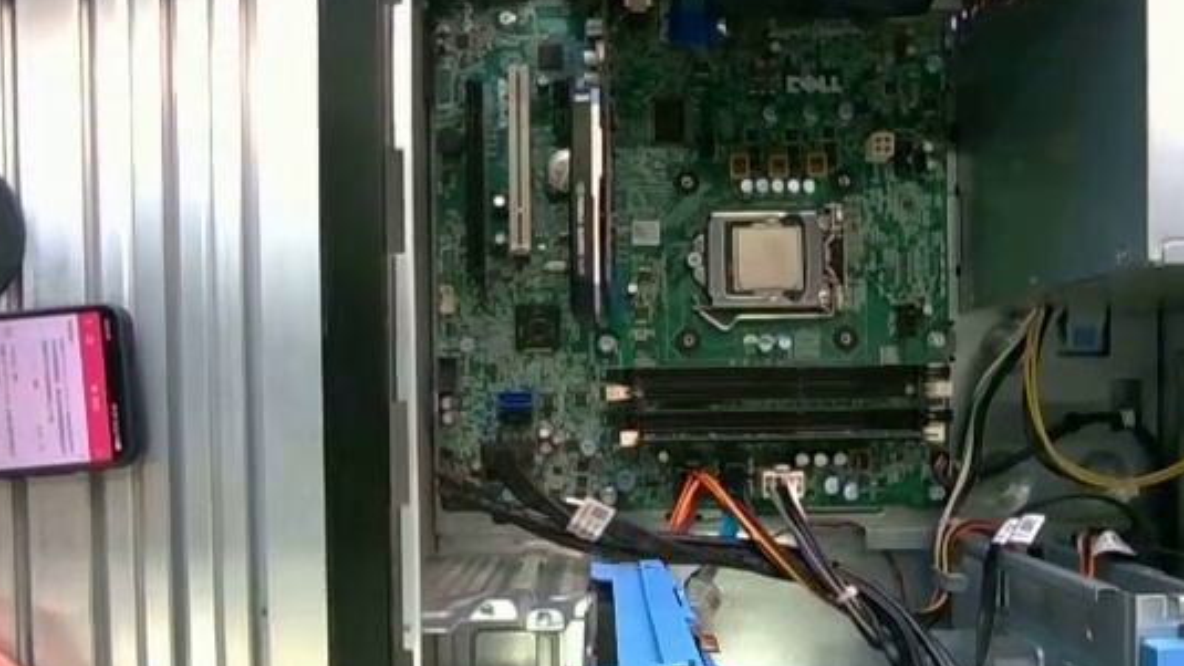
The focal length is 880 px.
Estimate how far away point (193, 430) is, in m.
0.434
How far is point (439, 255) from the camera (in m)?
0.412
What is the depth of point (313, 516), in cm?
43.3
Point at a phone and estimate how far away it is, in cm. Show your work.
Location: (14, 394)
Opposite edges: (5, 314), (19, 475)
Apparent size = sqrt((19 - 5)**2 + (475 - 314)**2) = 162 px
True size ~ 7.8 cm
Distance = focal length * true size / apparent size = 880 * 7.8 / 162 = 42.4 cm
